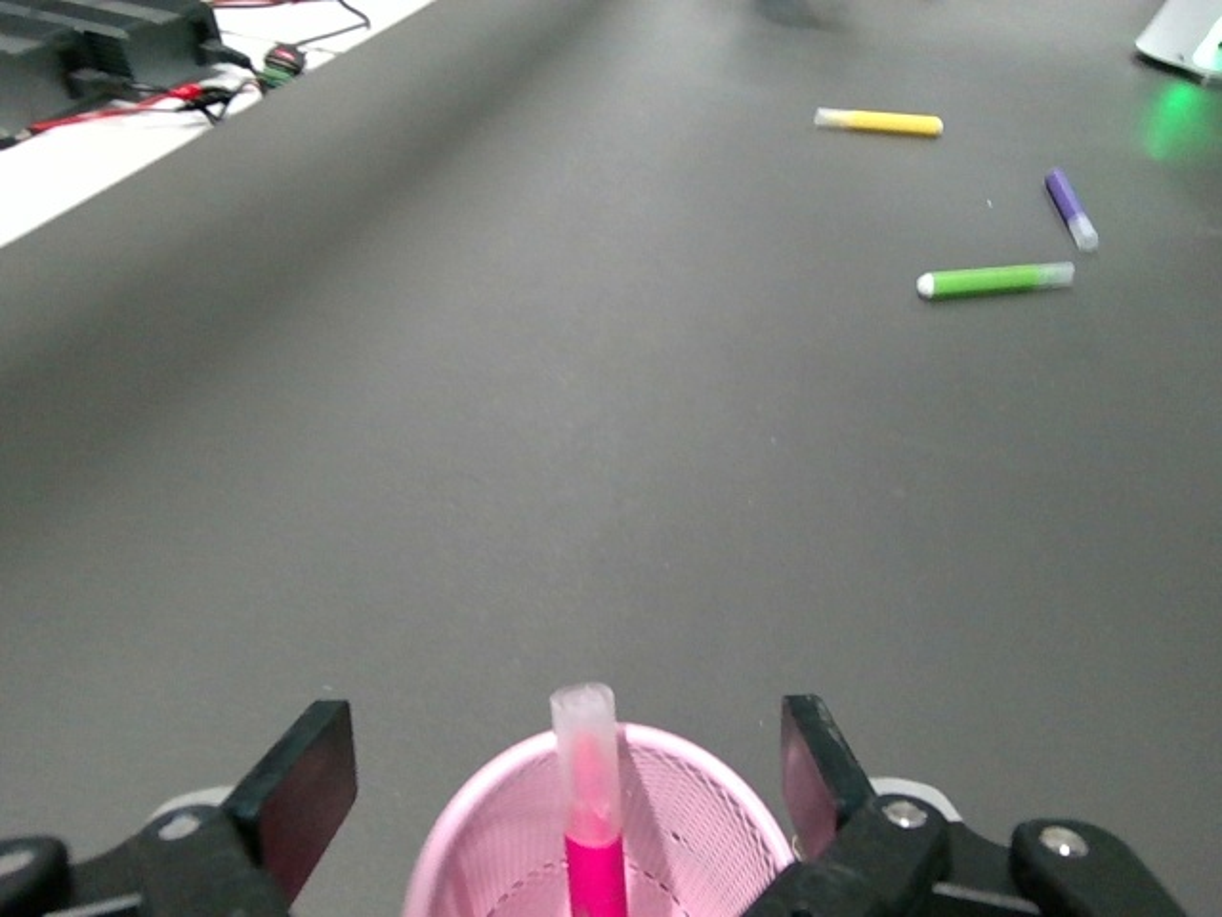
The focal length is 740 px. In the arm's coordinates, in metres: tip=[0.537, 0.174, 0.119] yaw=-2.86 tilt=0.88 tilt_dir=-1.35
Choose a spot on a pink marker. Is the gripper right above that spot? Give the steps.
Pink marker: at (583, 707)
Going straight down, the gripper lands at: (568, 825)
Offset right in the picture ≈ 0.004 m
Offset up in the picture ≈ 0.023 m
Picture right, in the arm's axes = (cos(yaw), sin(yaw)) = (cos(-2.86), sin(-2.86)) = (-0.961, -0.278)
Picture up, in the arm's axes = (-sin(yaw), cos(yaw)) = (0.278, -0.961)
Move = offset right * picture right + offset up * picture up = 0.004 * (-0.961, -0.278) + 0.023 * (0.278, -0.961) = (0.003, -0.023) m
Goal = tip + move = (0.537, 0.174) + (0.003, -0.023) = (0.540, 0.151) m
Length of the move = sqrt(0.003^2 + (-0.023)^2) = 0.023 m
Lined up (within 0.02 m)? 0.023 >= 0.02, so no
